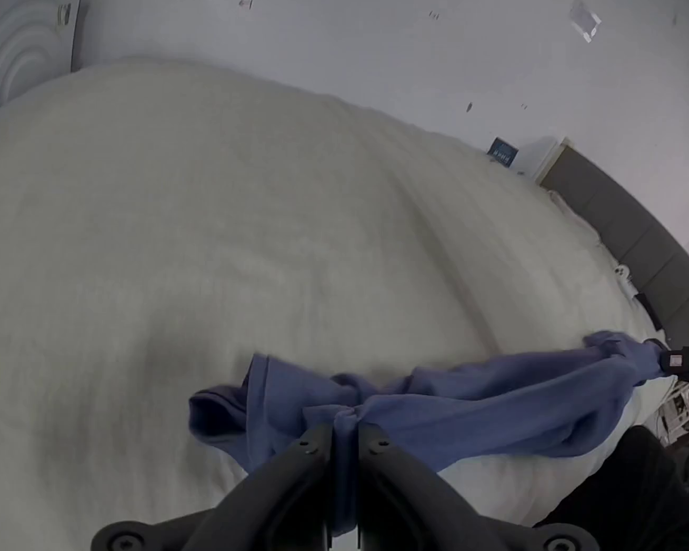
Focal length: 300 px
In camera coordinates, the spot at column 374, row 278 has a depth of 28.1 cm.
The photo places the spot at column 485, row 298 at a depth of 33.6 cm.
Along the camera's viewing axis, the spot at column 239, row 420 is 13.5 cm out.
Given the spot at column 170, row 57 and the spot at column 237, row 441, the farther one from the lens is the spot at column 170, row 57.
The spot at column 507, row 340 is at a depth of 29.9 cm.
